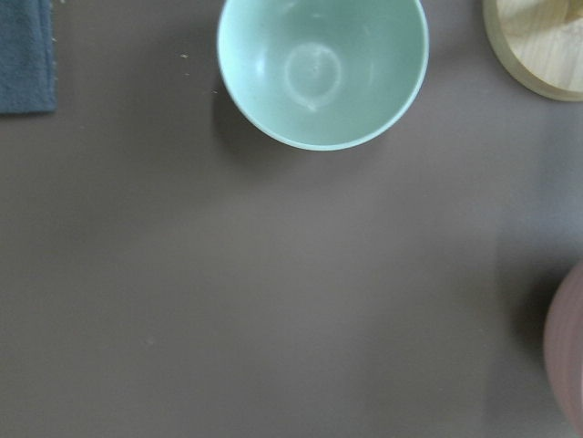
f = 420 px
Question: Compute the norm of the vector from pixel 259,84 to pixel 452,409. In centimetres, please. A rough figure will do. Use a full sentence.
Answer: The vector from pixel 259,84 to pixel 452,409 has a length of 29 centimeters.

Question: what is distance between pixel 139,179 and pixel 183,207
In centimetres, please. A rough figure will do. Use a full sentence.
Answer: A straight line from pixel 139,179 to pixel 183,207 would be 4 centimeters long.

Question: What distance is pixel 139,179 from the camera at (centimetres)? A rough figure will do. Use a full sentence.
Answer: Pixel 139,179 appears at a camera distance of 32 centimeters.

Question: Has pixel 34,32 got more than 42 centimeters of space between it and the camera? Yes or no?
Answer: No

